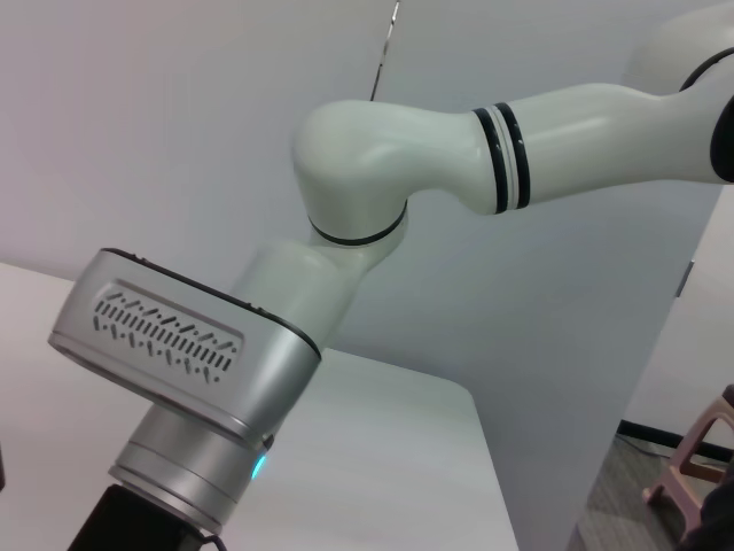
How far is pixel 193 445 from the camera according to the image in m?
0.308

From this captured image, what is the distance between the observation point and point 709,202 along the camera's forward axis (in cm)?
78.2

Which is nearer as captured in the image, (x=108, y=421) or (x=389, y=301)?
(x=108, y=421)

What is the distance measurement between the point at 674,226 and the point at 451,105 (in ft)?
0.943

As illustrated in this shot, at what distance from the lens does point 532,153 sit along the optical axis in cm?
35.8

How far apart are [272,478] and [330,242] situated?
25.2cm

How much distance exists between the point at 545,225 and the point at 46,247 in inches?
22.21

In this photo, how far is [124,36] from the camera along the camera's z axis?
2.404 ft

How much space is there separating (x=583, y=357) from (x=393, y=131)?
573 millimetres

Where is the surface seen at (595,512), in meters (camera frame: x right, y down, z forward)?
(0.766, 0.758, 2.298)

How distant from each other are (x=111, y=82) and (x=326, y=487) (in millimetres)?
480

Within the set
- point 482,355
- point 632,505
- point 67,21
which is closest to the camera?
point 67,21

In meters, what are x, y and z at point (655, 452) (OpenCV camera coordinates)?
(1.183, 0.693, 2.830)

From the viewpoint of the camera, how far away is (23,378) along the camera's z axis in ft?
1.940

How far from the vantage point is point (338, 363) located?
2.565 feet

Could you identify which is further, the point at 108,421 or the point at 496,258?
the point at 496,258

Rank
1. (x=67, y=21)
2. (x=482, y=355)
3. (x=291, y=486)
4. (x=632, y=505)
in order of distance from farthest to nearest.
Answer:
(x=632, y=505), (x=482, y=355), (x=67, y=21), (x=291, y=486)

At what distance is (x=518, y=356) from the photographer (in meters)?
0.839

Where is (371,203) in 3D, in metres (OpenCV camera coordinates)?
(0.005, -0.040, 0.361)

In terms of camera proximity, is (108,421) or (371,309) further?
(371,309)

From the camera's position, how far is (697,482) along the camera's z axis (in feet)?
7.855

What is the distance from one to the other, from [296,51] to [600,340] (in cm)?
48.0

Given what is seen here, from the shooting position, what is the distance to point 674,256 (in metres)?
0.802
